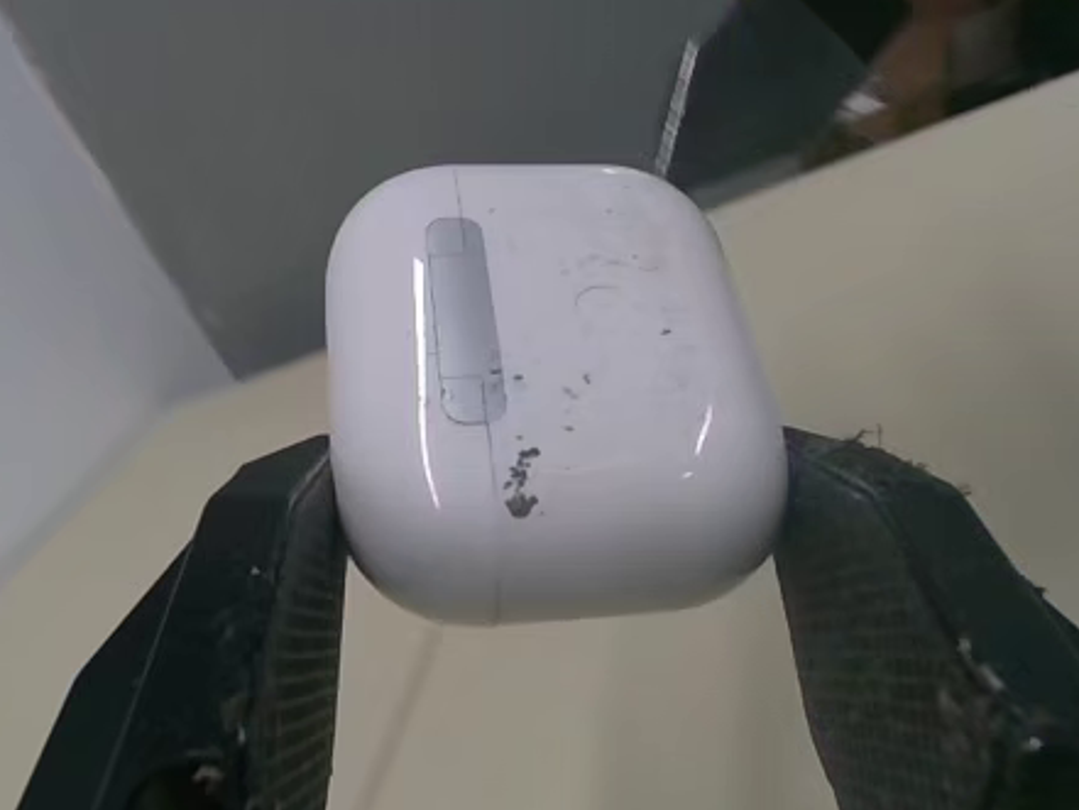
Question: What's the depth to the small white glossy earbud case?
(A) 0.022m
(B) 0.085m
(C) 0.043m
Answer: B

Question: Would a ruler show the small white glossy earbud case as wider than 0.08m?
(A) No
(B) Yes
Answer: A

